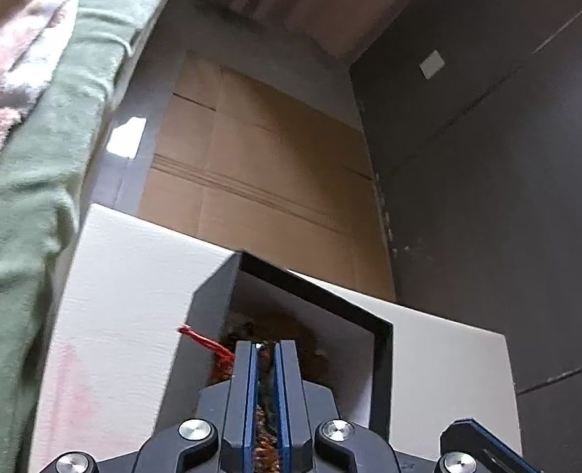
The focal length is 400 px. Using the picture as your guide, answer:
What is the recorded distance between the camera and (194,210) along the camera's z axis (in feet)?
2.682

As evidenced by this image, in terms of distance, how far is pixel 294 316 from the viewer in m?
0.218

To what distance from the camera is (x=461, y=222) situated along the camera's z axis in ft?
3.057

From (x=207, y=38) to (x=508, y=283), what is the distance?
1135mm

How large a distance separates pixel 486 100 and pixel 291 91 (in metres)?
0.633

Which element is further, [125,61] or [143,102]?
[143,102]

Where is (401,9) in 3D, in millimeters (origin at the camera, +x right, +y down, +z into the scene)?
(446, -888, 1334)

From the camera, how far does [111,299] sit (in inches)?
7.59

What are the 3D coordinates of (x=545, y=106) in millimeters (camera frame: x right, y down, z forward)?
(619, -315, 778)

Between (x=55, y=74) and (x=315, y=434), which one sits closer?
(x=315, y=434)

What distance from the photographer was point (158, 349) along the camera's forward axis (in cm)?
19.5

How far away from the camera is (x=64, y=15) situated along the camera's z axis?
0.881 feet

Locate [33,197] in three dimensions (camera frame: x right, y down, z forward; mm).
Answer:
(-155, -25, 203)

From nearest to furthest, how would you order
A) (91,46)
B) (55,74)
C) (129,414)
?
1. (129,414)
2. (55,74)
3. (91,46)

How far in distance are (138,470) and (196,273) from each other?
6.71 inches

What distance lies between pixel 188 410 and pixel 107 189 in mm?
676

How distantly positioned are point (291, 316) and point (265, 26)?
146.7 centimetres

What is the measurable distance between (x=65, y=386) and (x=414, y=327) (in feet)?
0.898

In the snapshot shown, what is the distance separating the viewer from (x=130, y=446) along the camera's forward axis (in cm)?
16.0

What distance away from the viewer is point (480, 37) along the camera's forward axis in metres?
1.005

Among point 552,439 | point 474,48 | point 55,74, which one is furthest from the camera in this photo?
point 474,48

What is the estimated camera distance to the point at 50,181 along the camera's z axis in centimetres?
21.6

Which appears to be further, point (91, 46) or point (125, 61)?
point (125, 61)
